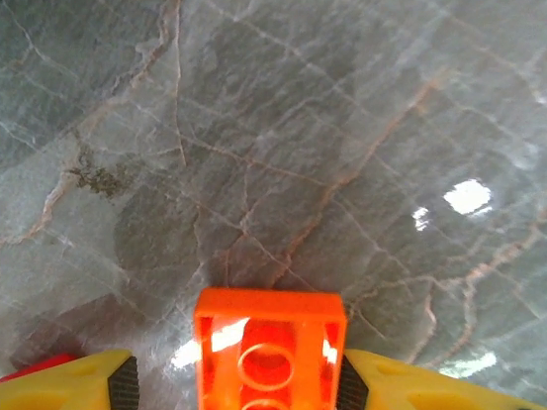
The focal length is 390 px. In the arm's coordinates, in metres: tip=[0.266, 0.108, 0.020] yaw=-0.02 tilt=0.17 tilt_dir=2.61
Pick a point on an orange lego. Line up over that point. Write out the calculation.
Orange lego: at (271, 344)
Spot straight below the gripper: (236, 367)
Error right in the image ≈ 0.009 m
Error up in the image ≈ 0.012 m
Image right, in the arm's axes = (cos(yaw), sin(yaw)) = (cos(-0.02), sin(-0.02)) = (1.000, -0.020)
Image up, in the arm's axes = (-sin(yaw), cos(yaw)) = (0.020, 1.000)
Move = error right × image right + error up × image up = 0.009 × (1.000, -0.020) + 0.012 × (0.020, 1.000) = (0.009, 0.012) m
Target = tip + move = (0.266, 0.108) + (0.009, 0.012) = (0.275, 0.120) m
Length of the move = √(0.009² + 0.012²) = 0.015 m
Lined up before the move (within 0.02 m)? 0.015 < 0.02, so yes
